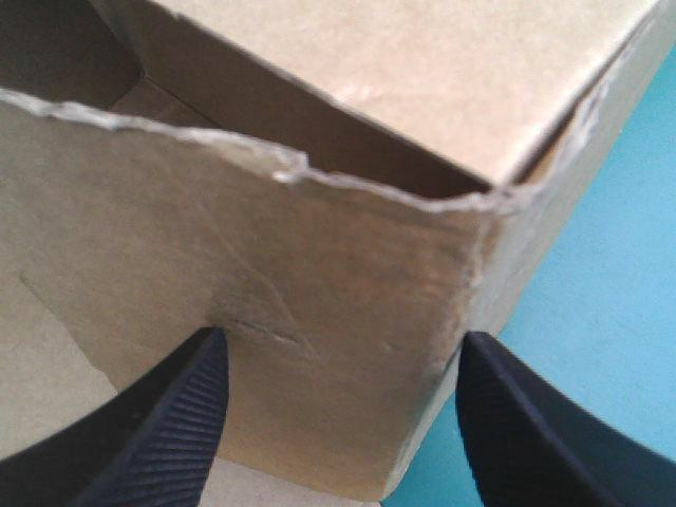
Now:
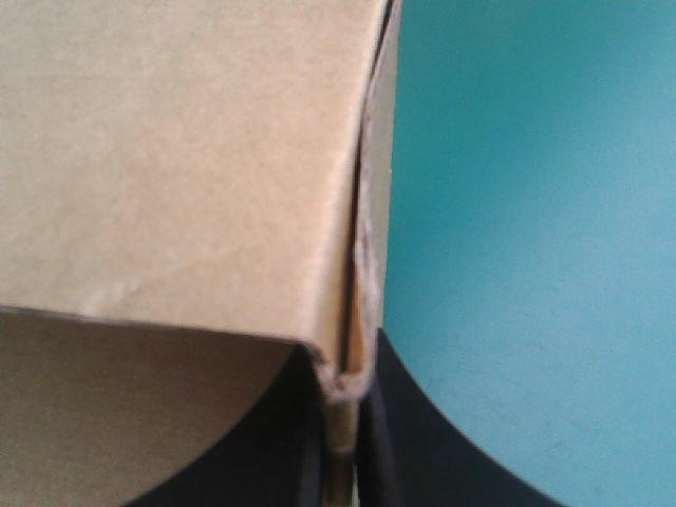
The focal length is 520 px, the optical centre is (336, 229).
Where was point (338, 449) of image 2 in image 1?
moved
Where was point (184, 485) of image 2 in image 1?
on the gripper
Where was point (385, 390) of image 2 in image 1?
on the gripper
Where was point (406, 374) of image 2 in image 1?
on the gripper
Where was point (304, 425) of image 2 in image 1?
on the gripper
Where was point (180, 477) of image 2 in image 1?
on the gripper
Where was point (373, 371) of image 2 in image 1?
on the gripper
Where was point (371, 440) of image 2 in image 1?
on the gripper
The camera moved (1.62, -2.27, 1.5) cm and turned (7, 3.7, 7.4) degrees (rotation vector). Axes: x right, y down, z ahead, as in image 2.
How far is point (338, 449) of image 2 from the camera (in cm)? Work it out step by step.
Match in image 1: it moved, so can't triangulate
Depth ≈ 9.4 cm
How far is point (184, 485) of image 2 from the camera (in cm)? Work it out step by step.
Match in image 1: it moves with the camera, so can't triangulate
Depth ≈ 6.2 cm
